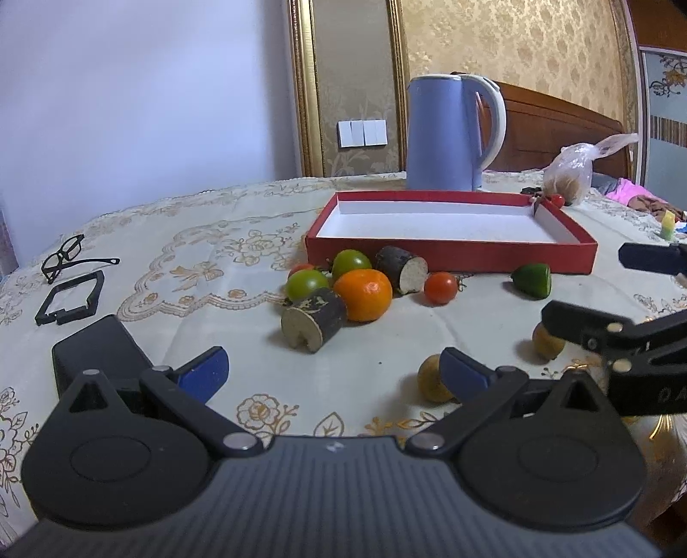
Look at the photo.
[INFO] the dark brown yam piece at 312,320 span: 1.9 in
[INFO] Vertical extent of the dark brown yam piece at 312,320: 1.3 in
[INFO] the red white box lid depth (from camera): 15.1 in
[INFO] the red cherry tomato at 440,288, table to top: 0.8 in
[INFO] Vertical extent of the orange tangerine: 1.2 in
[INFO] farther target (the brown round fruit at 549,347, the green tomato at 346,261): the green tomato
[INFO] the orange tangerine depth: 9.0 in
